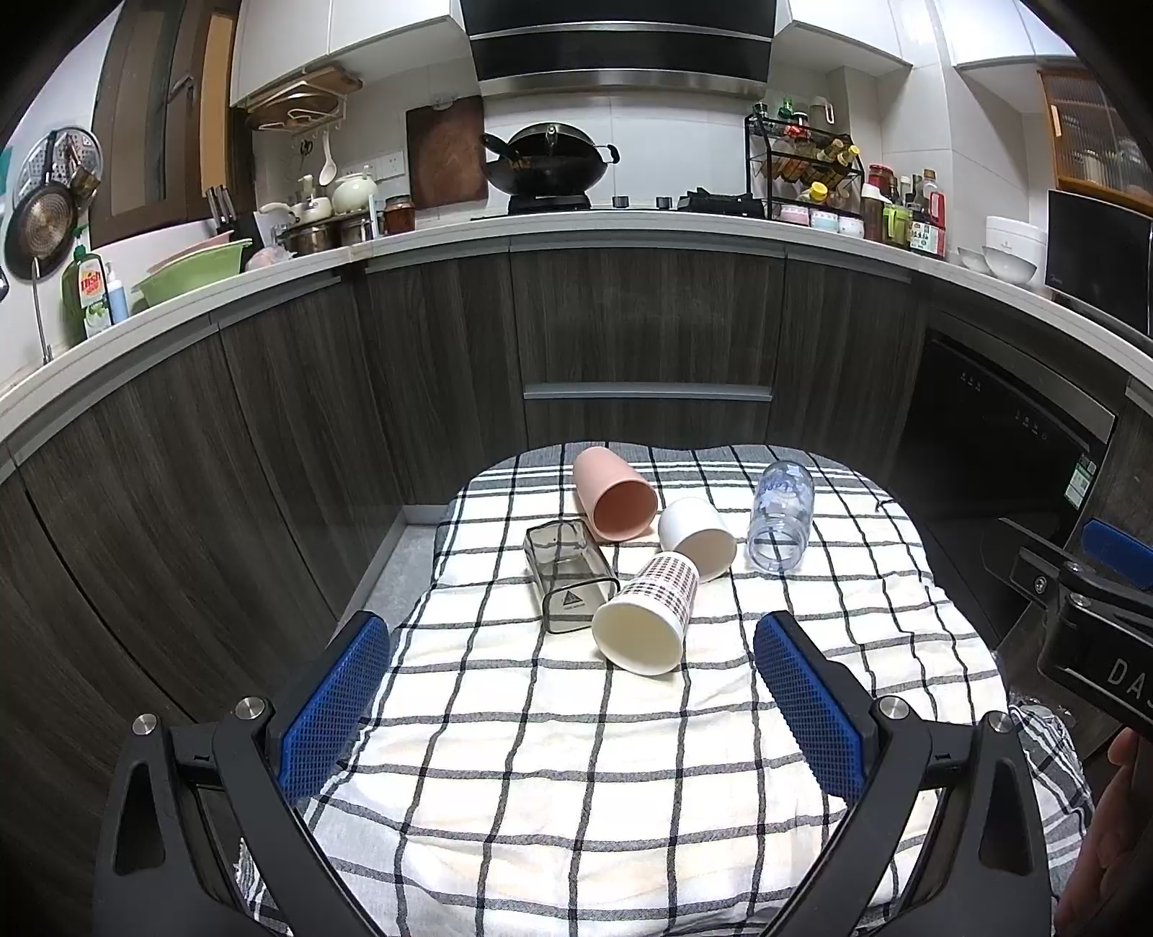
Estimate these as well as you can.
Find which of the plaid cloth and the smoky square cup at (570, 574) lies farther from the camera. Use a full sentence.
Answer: Of the plaid cloth and the smoky square cup at (570, 574), the one with the larger depth is the smoky square cup.
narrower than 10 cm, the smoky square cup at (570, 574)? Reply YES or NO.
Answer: YES
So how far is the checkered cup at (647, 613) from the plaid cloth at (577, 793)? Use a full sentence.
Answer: The vector from the checkered cup at (647, 613) to the plaid cloth has a length of 14.0 cm.
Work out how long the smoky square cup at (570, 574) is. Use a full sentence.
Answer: End to end, the smoky square cup at (570, 574) spans about 10.7 cm.
